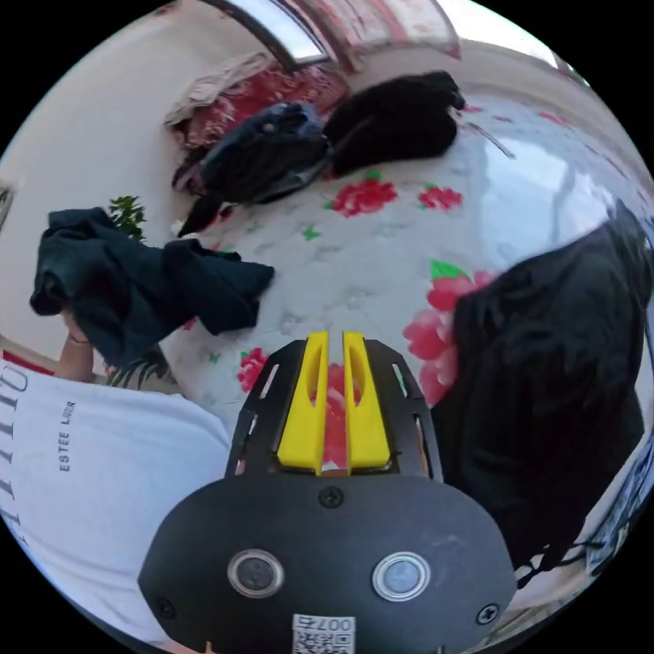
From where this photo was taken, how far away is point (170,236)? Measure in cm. 109.6 cm
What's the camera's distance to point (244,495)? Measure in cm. 4.0 cm
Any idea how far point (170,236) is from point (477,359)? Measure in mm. 1680 mm
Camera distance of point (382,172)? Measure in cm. 44.2 cm
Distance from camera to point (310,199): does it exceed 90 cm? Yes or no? No
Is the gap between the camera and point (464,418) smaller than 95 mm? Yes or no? No
